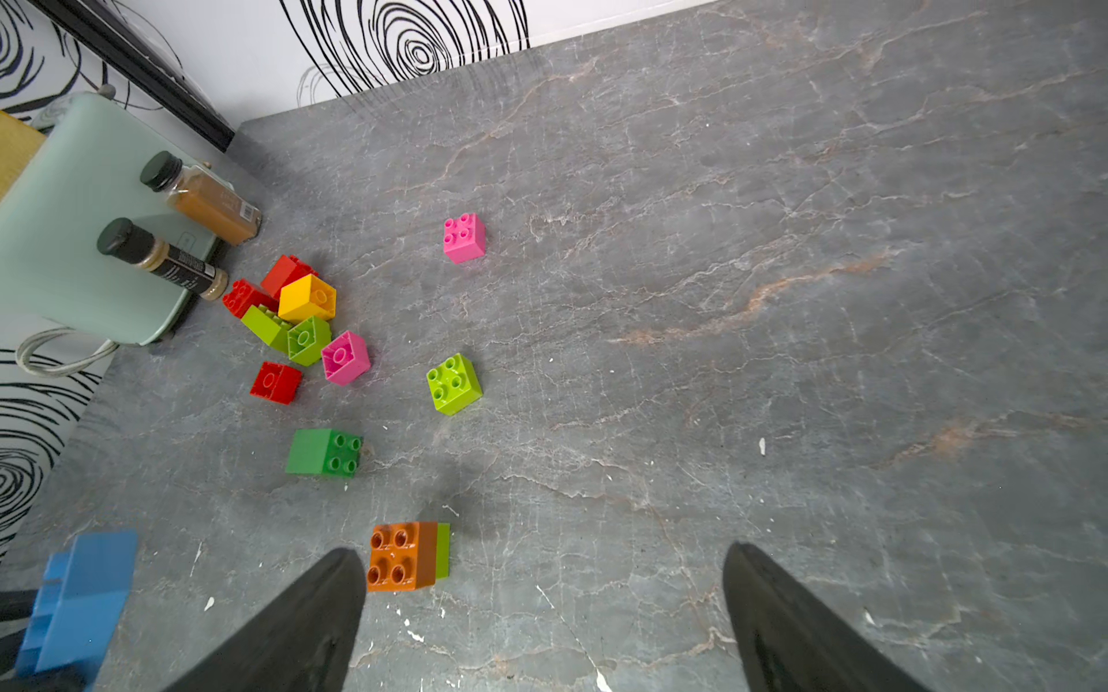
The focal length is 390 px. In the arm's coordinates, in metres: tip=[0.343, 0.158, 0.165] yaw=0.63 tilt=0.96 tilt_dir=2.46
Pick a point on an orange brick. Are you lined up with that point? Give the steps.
Orange brick: pixel (401, 544)
Where the gripper would land, going straight down: (637, 554)
Offset right in the picture ~ -0.121 m
Offset up in the picture ~ 0.004 m
Picture right, in the arm's axes = (cos(yaw), sin(yaw)) = (cos(0.63), sin(0.63)) = (0.808, 0.589)
Picture up, in the arm's axes = (-sin(yaw), cos(yaw)) = (-0.589, 0.808)
Move = offset right * picture right + offset up * picture up = -0.121 * (0.808, 0.589) + 0.004 * (-0.589, 0.808) = (-0.100, -0.068) m
New position = tip + move = (0.343, 0.158) + (-0.100, -0.068) = (0.243, 0.090) m
Length of the move = sqrt((-0.100)**2 + (-0.068)**2) = 0.121 m
Lined up (within 0.02 m)? 0.121 >= 0.02, so no
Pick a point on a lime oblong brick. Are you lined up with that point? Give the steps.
Lime oblong brick: pixel (452, 380)
Where the gripper would land, going straight down: (637, 554)
Offset right in the picture ~ -0.120 m
Offset up in the picture ~ 0.106 m
Picture right, in the arm's axes = (cos(yaw), sin(yaw)) = (cos(0.63), sin(0.63)) = (0.808, 0.589)
Picture up, in the arm's axes = (-sin(yaw), cos(yaw)) = (-0.589, 0.808)
Move = offset right * picture right + offset up * picture up = -0.120 * (0.808, 0.589) + 0.106 * (-0.589, 0.808) = (-0.159, 0.015) m
New position = tip + move = (0.343, 0.158) + (-0.159, 0.015) = (0.184, 0.173) m
Length of the move = sqrt((-0.159)**2 + 0.015**2) = 0.160 m
Lined up (within 0.02 m)? 0.160 >= 0.02, so no
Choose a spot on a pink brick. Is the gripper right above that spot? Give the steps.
Pink brick: pixel (463, 239)
Where the gripper would land, going straight down: (637, 554)
Offset right in the picture ~ -0.121 m
Offset up in the picture ~ 0.227 m
Picture right, in the arm's axes = (cos(yaw), sin(yaw)) = (cos(0.63), sin(0.63)) = (0.808, 0.589)
Picture up, in the arm's axes = (-sin(yaw), cos(yaw)) = (-0.589, 0.808)
Move = offset right * picture right + offset up * picture up = -0.121 * (0.808, 0.589) + 0.227 * (-0.589, 0.808) = (-0.231, 0.112) m
New position = tip + move = (0.343, 0.158) + (-0.231, 0.112) = (0.112, 0.270) m
Length of the move = sqrt((-0.231)**2 + 0.112**2) = 0.257 m
Lined up (within 0.02 m)? 0.257 >= 0.02, so no
